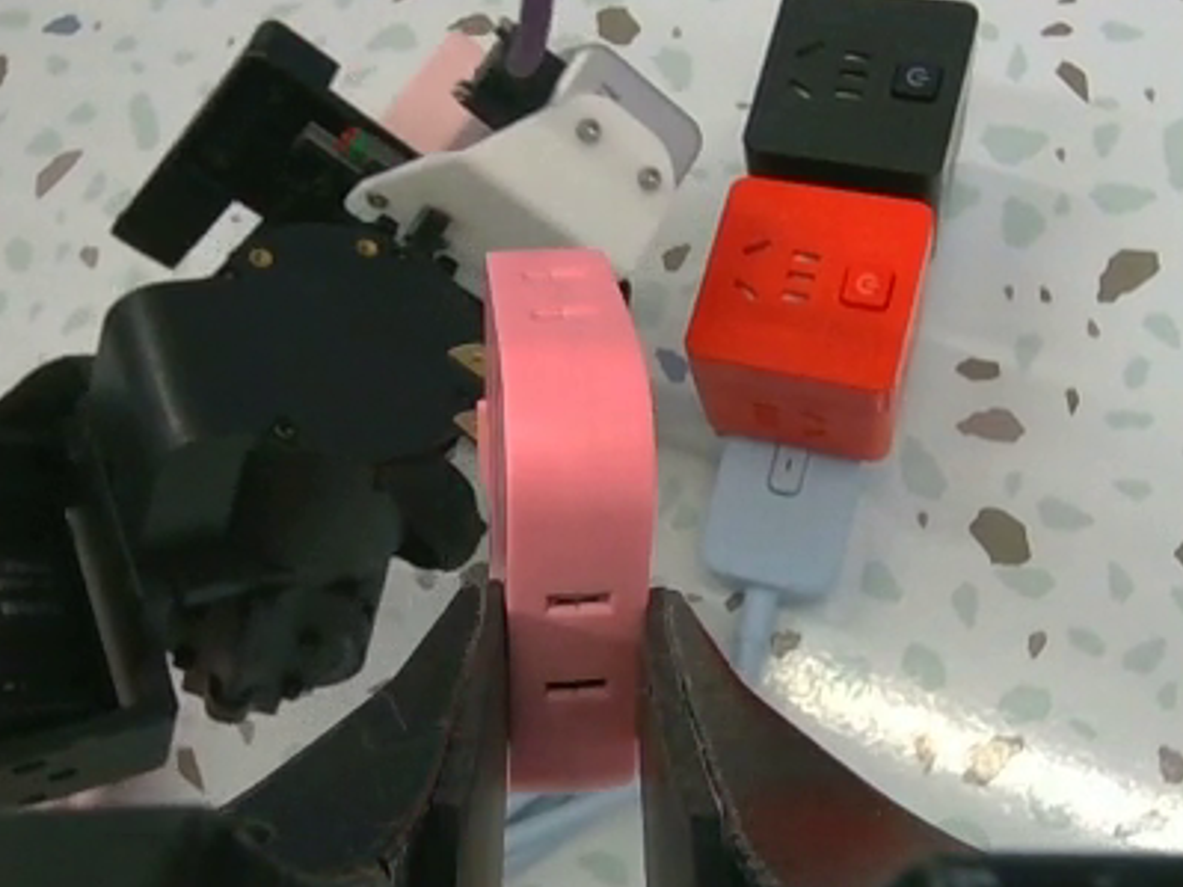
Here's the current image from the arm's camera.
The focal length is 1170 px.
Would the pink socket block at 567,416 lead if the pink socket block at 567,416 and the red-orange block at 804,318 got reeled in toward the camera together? yes
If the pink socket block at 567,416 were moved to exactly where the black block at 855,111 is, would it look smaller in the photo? yes
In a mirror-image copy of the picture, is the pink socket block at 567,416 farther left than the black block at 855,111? no
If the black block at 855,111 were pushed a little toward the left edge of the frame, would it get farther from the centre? no
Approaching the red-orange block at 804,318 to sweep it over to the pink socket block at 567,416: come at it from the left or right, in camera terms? right
